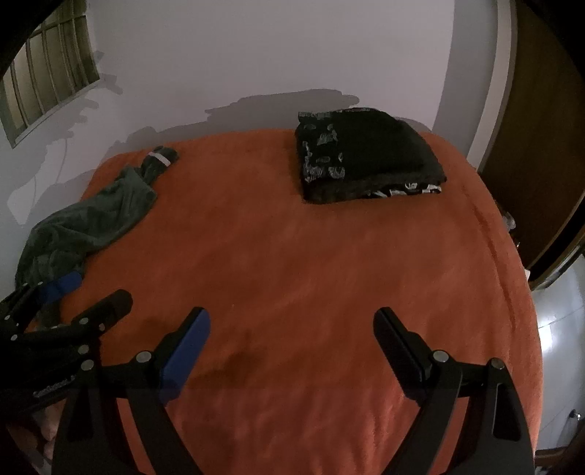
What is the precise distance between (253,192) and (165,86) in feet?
2.422

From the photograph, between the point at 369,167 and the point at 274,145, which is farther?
the point at 274,145

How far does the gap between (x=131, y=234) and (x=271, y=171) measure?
1.215ft

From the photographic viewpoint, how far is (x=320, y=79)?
0.663 m

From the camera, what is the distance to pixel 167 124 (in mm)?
828

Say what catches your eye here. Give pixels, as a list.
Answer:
- barred window (44,87)

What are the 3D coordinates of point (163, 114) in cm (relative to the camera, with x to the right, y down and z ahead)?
(-58.8, -59.6, 78.2)

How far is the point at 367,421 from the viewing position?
0.234m

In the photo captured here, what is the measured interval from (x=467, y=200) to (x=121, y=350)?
2.720 ft

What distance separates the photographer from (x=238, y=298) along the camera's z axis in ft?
1.133

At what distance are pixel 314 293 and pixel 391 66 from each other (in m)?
0.820

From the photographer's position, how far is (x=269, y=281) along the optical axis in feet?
1.181

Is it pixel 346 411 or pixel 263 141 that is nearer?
pixel 346 411

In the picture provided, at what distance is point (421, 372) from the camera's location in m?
0.065

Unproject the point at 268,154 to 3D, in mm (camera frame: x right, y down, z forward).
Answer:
(-68, -249, 579)

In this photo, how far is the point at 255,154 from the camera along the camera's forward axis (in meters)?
0.585

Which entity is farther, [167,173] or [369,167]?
[167,173]

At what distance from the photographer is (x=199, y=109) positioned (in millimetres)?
778
